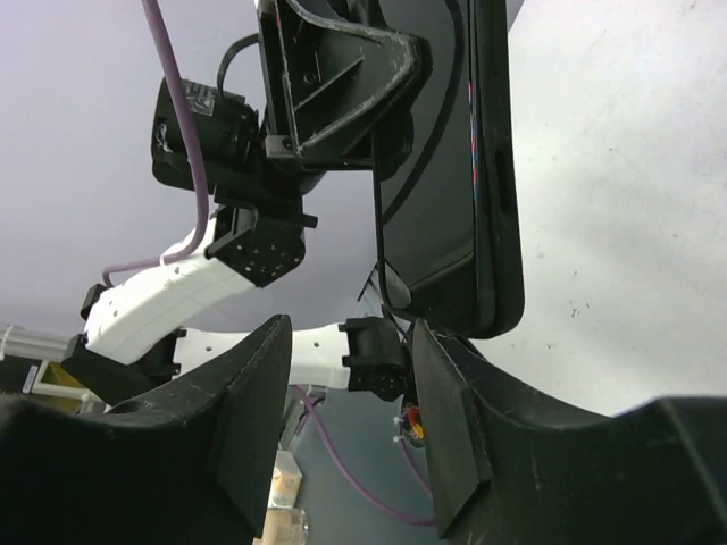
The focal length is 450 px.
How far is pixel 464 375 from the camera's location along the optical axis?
9.2cm

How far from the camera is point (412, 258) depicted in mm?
193

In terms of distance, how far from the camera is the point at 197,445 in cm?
6.1

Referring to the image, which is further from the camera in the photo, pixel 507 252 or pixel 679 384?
pixel 679 384

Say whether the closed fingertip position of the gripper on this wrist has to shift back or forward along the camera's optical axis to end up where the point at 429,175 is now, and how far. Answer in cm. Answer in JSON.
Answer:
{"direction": "forward", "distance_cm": 2.3}

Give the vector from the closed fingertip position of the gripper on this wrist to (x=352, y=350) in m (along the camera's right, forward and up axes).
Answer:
(-0.007, 0.368, -0.073)

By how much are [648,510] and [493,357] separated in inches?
20.27

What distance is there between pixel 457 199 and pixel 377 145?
6.0cm

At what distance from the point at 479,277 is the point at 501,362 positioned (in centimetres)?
40.2

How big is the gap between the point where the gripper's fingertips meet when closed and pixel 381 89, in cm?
9.1

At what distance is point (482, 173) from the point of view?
0.465 ft

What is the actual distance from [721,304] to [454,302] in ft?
0.971

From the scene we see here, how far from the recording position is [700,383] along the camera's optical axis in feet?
1.095

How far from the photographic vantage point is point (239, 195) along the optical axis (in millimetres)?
322

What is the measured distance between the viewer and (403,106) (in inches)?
6.96

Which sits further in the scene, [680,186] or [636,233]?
[636,233]

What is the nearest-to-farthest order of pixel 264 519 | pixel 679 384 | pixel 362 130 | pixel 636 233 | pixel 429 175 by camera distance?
pixel 264 519, pixel 429 175, pixel 362 130, pixel 679 384, pixel 636 233

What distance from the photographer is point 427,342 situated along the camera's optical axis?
11.9 cm

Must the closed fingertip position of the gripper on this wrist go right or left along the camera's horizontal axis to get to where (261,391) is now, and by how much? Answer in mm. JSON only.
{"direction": "left", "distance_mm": 20}

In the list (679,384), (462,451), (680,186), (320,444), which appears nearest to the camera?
(462,451)

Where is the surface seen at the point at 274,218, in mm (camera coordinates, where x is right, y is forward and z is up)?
(-64, 332, 39)

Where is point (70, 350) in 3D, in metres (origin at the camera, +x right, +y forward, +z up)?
(-0.275, 0.420, -0.075)

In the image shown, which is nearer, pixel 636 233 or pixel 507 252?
pixel 507 252

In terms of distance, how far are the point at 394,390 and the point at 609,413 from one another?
0.235 metres

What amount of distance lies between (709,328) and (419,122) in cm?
30.9

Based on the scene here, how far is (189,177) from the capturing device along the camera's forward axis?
0.309 meters

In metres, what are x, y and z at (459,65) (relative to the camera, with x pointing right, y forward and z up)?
(0.032, 0.145, 0.067)
